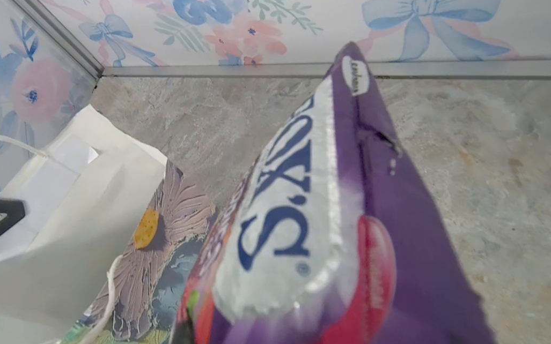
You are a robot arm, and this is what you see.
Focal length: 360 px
Which is closer: pixel (186, 195), pixel (339, 18)? Tell me briefly.

Pretty sure it's pixel (186, 195).

quick check: pixel (475, 166) or pixel (140, 110) closer to cam? Tell me briefly.

It looks like pixel (475, 166) is nearer.

From the camera, how far is pixel (266, 14)? Tell me briefly.

About 53.6 centimetres.

Who's closer to the camera, pixel (86, 40) or pixel (344, 69)? Tell me briefly.

Pixel (344, 69) is in front.

Pixel (186, 195) to pixel (344, 69), how far? Tell me briefly.

Best guess: 21.4 centimetres.

How far does pixel (339, 18) sit from pixel (86, 40)? Tell me briefly.

Close to 55.3 centimetres.

